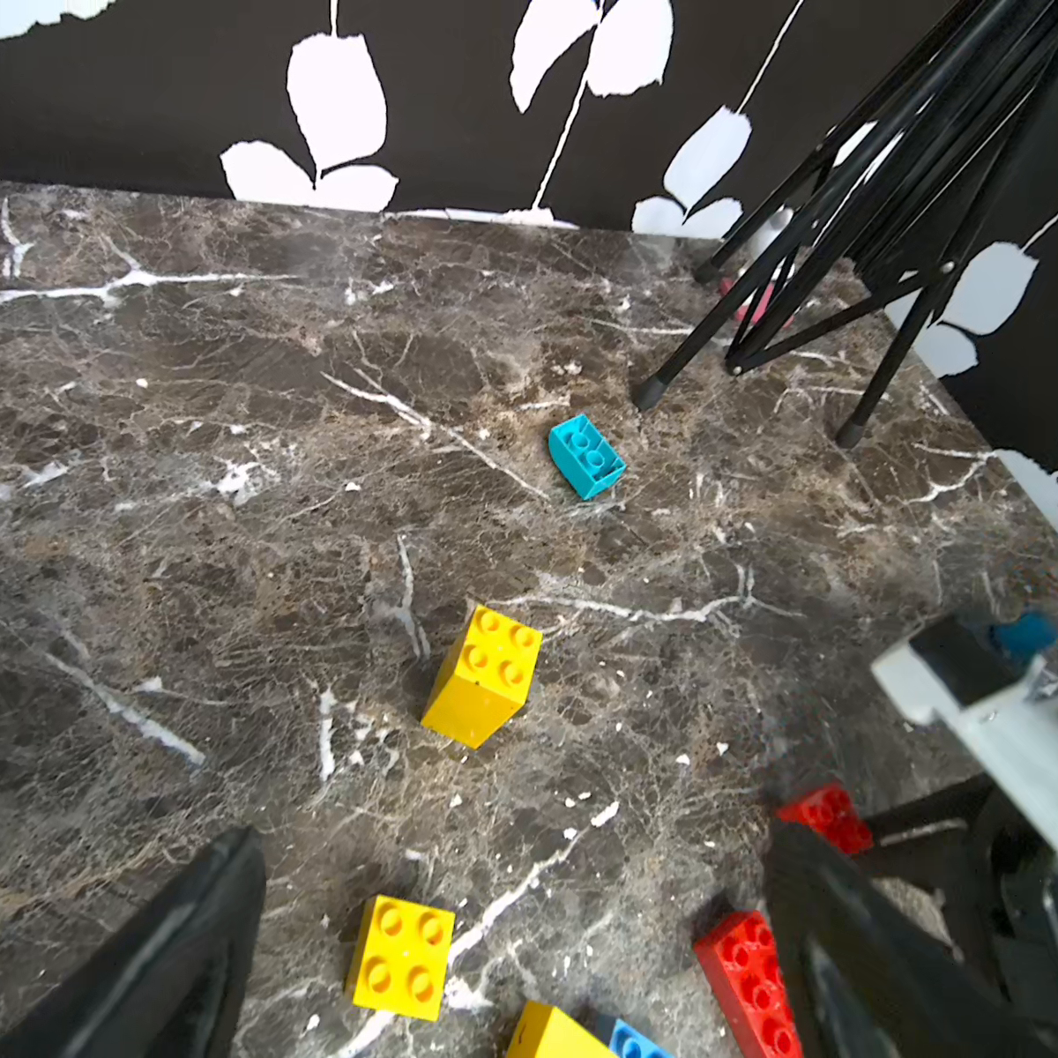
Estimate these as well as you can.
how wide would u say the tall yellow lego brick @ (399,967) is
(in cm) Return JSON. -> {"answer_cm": 3.4}
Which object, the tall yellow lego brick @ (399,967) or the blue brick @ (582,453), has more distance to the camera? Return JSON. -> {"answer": "blue brick"}
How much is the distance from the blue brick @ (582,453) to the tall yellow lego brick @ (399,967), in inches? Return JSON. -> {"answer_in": 11.2}
